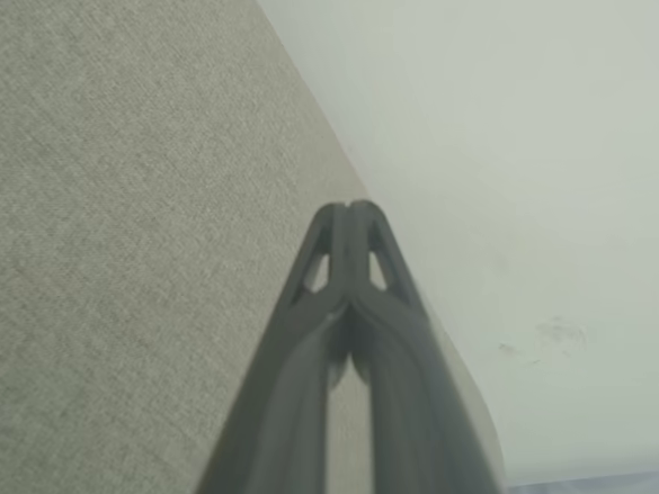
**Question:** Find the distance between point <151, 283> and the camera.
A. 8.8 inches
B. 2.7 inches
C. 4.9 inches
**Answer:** A. 8.8 inches

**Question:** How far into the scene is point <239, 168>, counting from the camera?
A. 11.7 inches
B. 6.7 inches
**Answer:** A. 11.7 inches

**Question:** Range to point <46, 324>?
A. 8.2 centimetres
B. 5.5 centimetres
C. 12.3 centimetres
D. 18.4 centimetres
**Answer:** D. 18.4 centimetres

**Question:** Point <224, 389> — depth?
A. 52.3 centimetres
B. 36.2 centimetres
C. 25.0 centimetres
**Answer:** C. 25.0 centimetres

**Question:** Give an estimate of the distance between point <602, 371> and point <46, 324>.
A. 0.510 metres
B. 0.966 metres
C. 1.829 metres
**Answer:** B. 0.966 metres

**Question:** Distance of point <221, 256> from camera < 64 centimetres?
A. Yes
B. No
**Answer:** A. Yes

